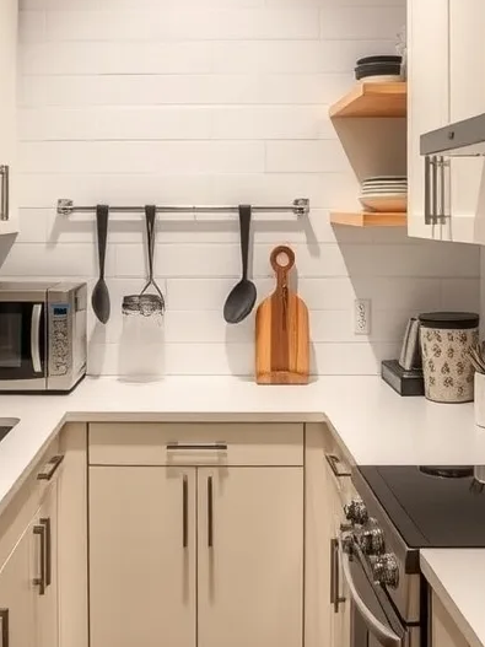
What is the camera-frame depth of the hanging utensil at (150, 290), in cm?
315.8
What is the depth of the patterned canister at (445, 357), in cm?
279.3
